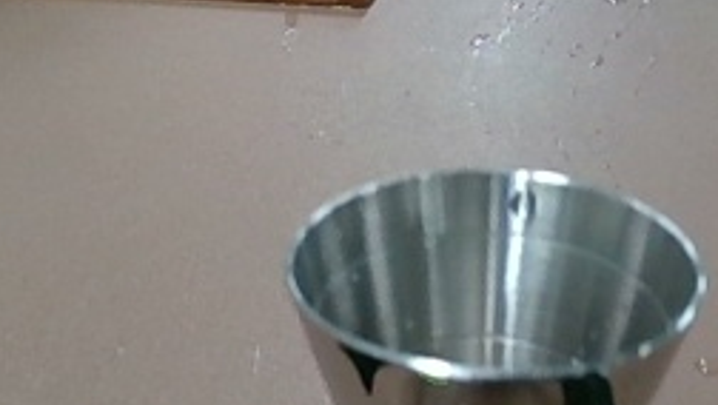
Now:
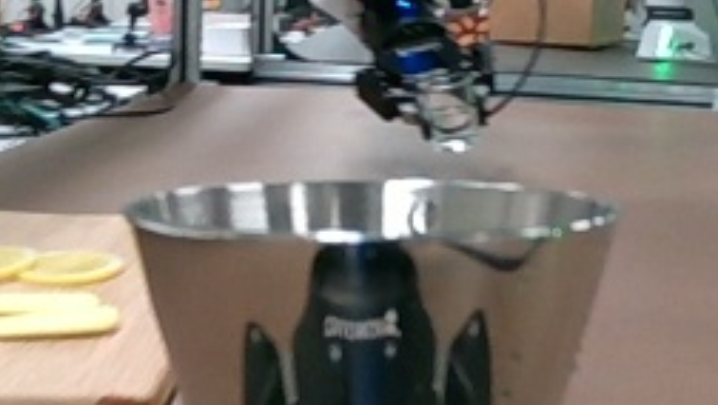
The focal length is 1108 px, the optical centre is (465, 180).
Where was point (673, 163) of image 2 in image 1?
out of view
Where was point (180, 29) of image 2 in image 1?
out of view
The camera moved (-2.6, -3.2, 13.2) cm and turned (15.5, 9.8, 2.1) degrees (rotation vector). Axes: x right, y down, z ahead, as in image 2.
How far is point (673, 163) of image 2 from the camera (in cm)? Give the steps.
In image 1: out of view, so can't triangulate
Depth ≈ 120.6 cm
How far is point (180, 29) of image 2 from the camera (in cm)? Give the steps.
In image 1: out of view, so can't triangulate
Depth ≈ 168.6 cm
